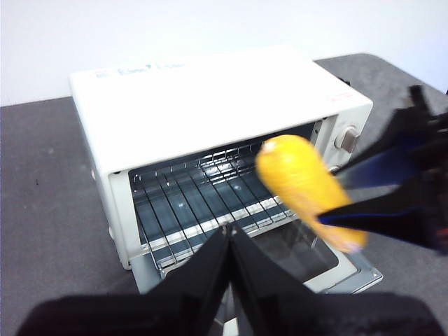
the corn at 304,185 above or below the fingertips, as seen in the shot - above
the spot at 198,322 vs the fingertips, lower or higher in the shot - lower
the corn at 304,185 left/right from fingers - right: 58 mm
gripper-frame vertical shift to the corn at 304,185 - down: 29 mm
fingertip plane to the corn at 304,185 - 124 mm
